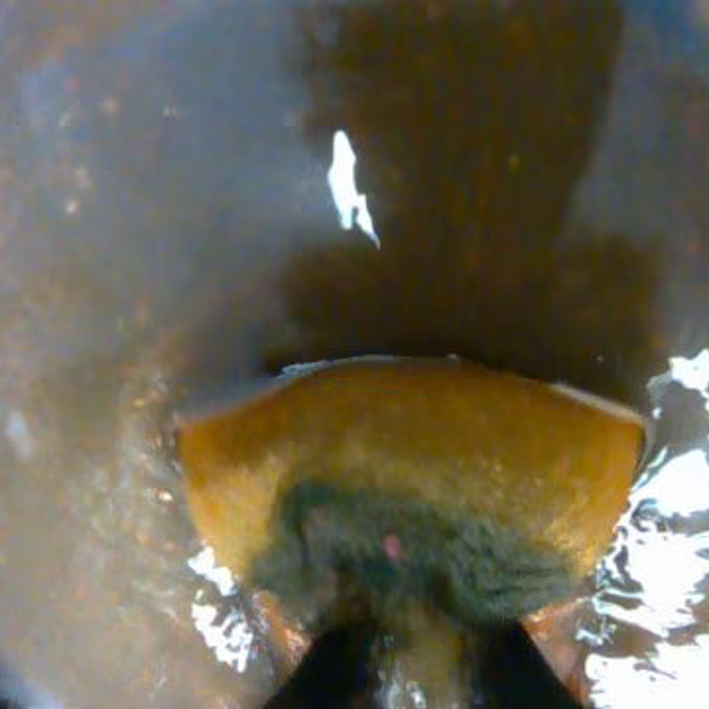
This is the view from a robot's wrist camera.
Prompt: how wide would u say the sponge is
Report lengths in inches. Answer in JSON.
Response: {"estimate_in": 1.2}

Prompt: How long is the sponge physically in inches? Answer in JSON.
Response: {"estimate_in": 2.3}

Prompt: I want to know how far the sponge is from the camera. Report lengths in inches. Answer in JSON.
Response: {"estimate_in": 2.9}

